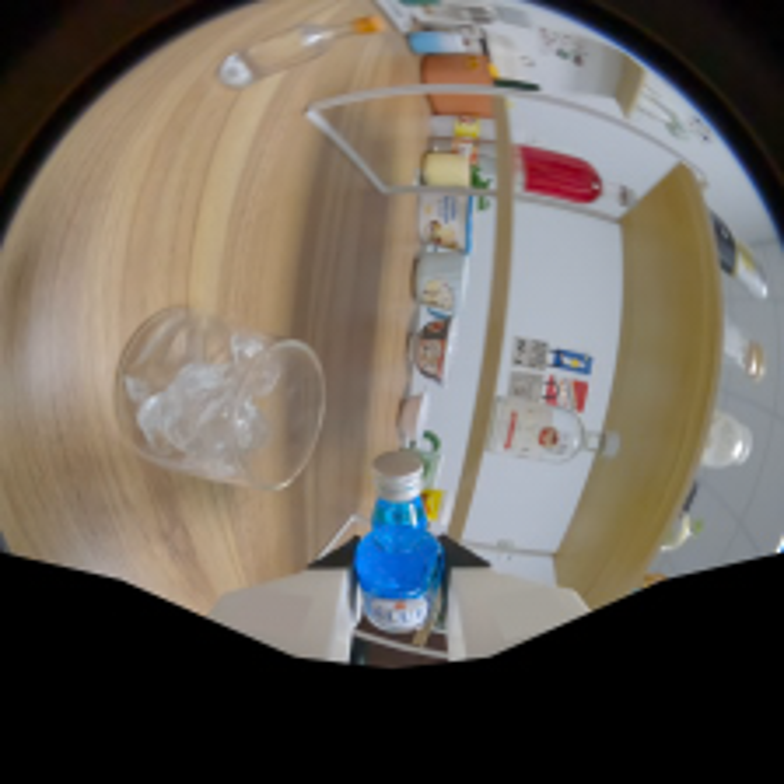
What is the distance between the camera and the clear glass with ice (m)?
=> 0.099
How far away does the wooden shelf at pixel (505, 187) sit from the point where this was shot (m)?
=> 0.134
